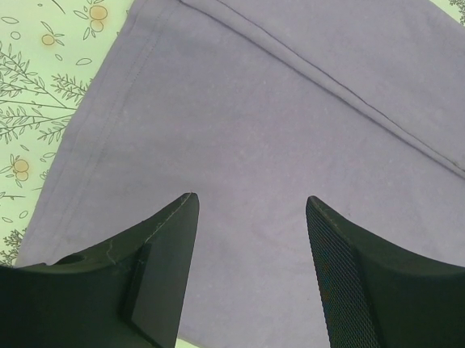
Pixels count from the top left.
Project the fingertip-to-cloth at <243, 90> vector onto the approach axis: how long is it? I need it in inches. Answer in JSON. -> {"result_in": 5.1}
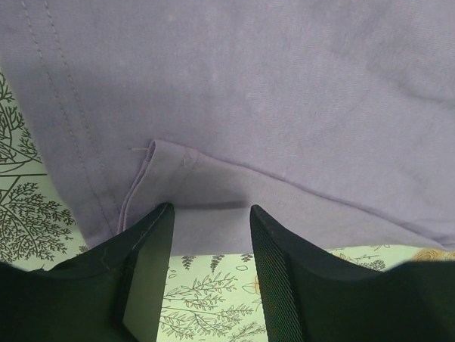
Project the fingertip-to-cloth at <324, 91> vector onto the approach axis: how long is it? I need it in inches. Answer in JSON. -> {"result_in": 1.3}
